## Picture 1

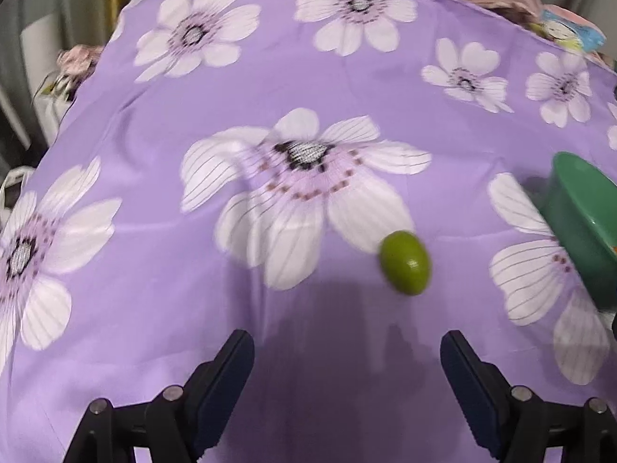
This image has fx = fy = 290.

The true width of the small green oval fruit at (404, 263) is 34 millimeters.
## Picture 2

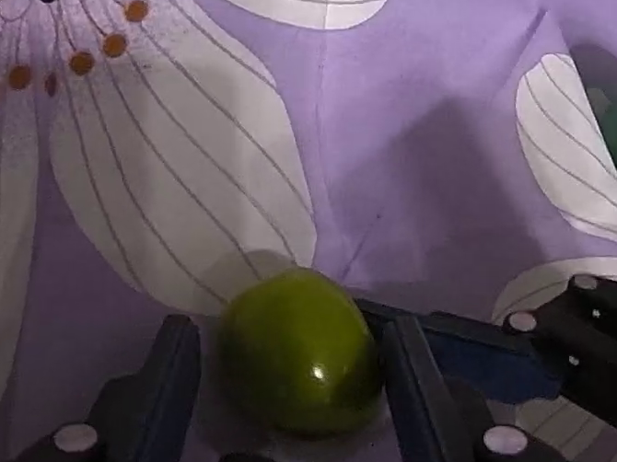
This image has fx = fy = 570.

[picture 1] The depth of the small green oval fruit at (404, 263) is 189 millimeters.
